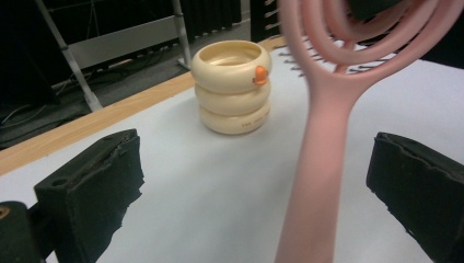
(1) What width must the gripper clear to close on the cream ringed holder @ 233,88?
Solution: Close to 9.7 centimeters.
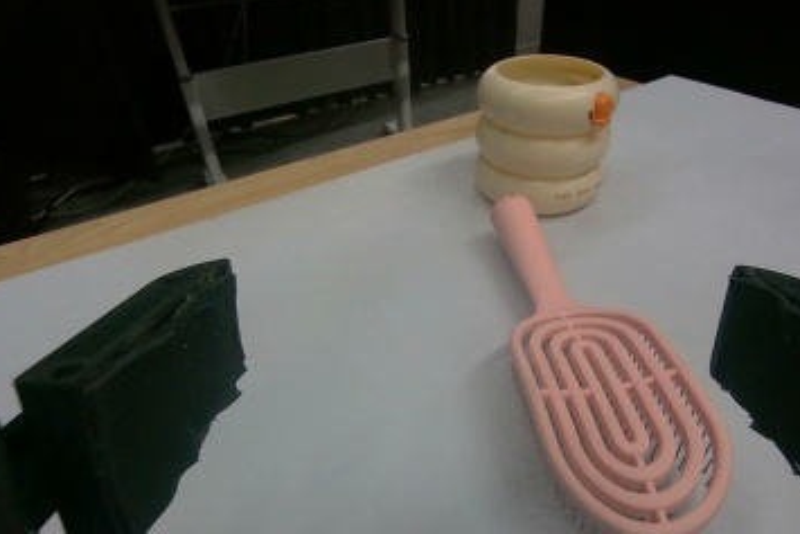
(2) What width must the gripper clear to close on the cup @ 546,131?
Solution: Close to 9.7 centimeters.
